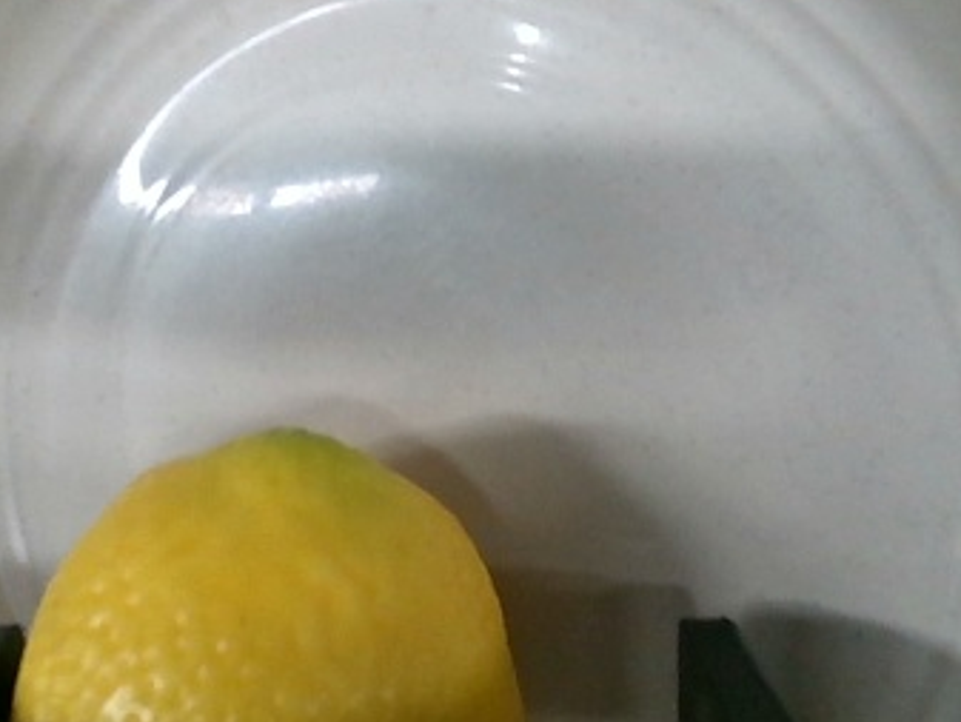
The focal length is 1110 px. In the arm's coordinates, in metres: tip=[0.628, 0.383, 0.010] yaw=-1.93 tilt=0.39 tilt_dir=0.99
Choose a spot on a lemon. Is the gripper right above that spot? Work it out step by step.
Lemon: pixel (269, 692)
Going straight down, the gripper lands at: (356, 637)
Error right in the image ~ 0.011 m (as if seen from straight overhead; perspective puts the point's pixel left of the landing spot)
Error up in the image ~ 0.011 m (as if seen from straight overhead; perspective puts the point's pixel below the landing spot)
Image right, in the arm's axes = (cos(yaw), sin(yaw)) = (cos(-1.93), sin(-1.93)) = (-0.352, -0.936)
Image up, in the arm's axes = (-sin(yaw), cos(yaw)) = (0.936, -0.352)
Move = error right * image right + error up * image up = 0.011 * (-0.352, -0.936) + 0.011 * (0.936, -0.352) = (0.006, -0.014) m
Target = tip + move = (0.628, 0.383) + (0.006, -0.014) = (0.634, 0.369) m
Length of the move = sqrt(0.006**2 + (-0.014)**2) = 0.015 m
Lined up (within 0.02 m)? 0.015 < 0.02, so yes
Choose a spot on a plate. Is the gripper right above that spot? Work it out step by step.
Plate: pixel (651, 263)
Going straight down, the gripper lands at: (356, 637)
Error right in the image ~ 0.043 m
Error up in the image ~ 0.054 m
Image right, in the arm's axes = (cos(yaw), sin(yaw)) = (cos(-1.93), sin(-1.93)) = (-0.352, -0.936)
Image up, in the arm's axes = (-sin(yaw), cos(yaw)) = (0.936, -0.352)
Move = error right * image right + error up * image up = 0.043 * (-0.352, -0.936) + 0.054 * (0.936, -0.352) = (0.035, -0.059) m
Target = tip + move = (0.628, 0.383) + (0.035, -0.059) = (0.663, 0.324) m
Length of the move = sqrt(0.035**2 + (-0.059)**2) = 0.069 m
Lined up (within 0.02 m)? 0.069 >= 0.02, so no
